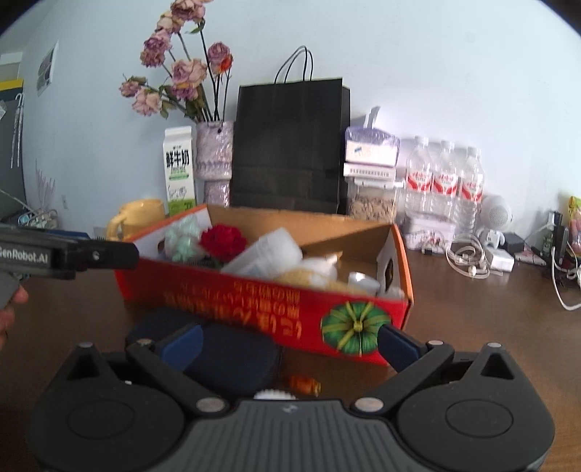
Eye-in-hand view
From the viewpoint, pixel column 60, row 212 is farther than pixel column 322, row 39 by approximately seventy-five centimetres.
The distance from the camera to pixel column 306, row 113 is fifty centimetres.
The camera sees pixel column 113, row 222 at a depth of forty centimetres.
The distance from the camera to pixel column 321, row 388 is twenty centimetres.
